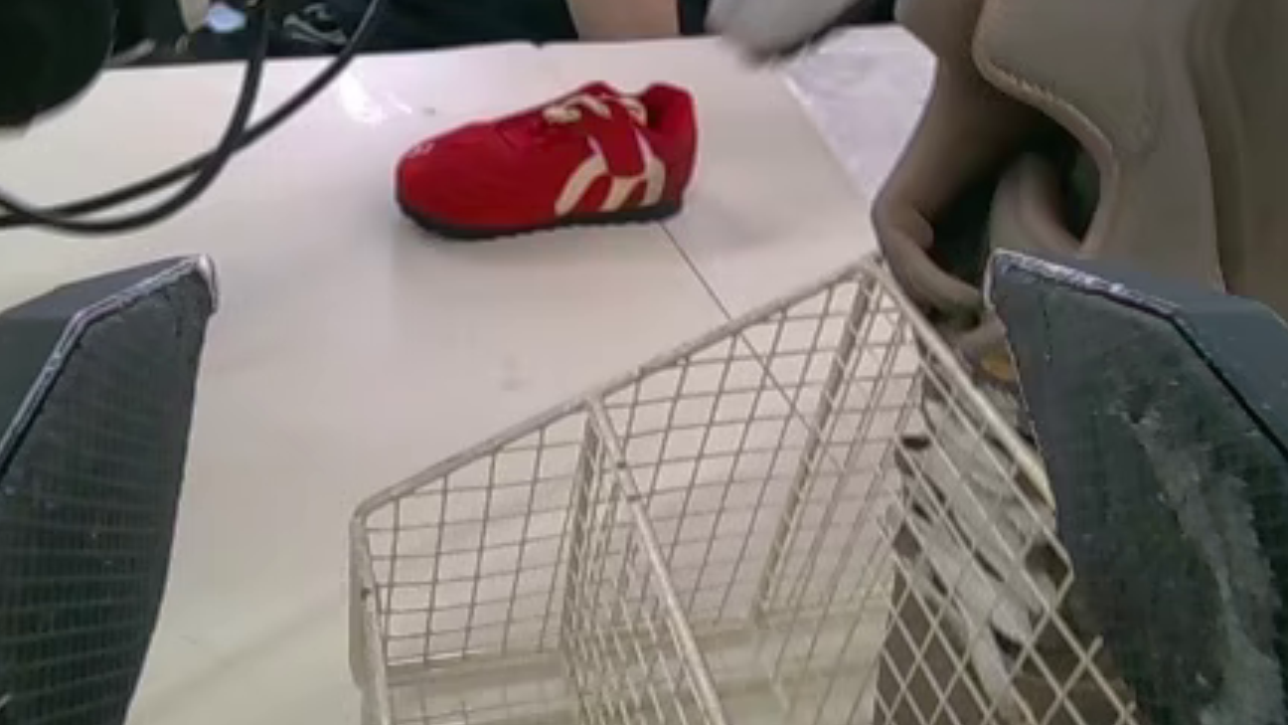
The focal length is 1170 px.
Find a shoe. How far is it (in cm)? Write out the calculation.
Pixel: (600, 156)
Opposite edges: (398, 176), (694, 144)
Size in pixels = √((694 − 398)² + (176 − 144)²) = 298 px
Physical size ≈ 15.8 cm
Depth = focal length × physical size ÷ size in pixels = 1170 × 15.8 ÷ 298 = 62.0 cm
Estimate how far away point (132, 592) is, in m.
0.08
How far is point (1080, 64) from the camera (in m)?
0.21
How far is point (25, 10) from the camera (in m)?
0.30
